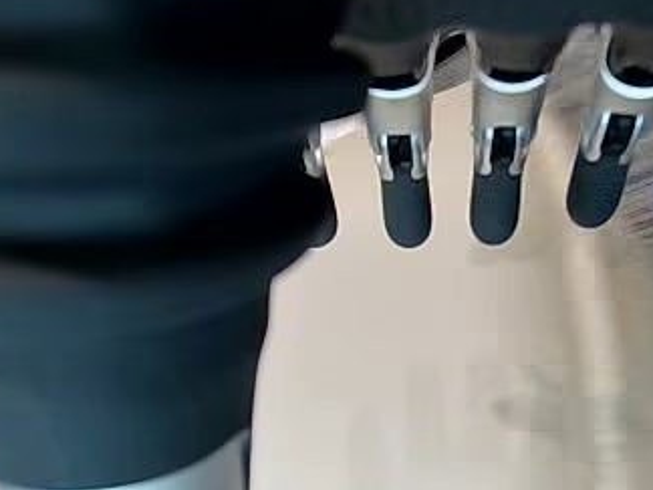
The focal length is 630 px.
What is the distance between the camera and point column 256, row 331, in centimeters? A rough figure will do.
6
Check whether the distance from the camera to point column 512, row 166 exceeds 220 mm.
no
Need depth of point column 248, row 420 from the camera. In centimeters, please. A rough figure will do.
6
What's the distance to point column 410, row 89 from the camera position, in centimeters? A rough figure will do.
12
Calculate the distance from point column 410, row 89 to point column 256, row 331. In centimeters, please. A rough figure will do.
7
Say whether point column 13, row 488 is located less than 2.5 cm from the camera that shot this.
no
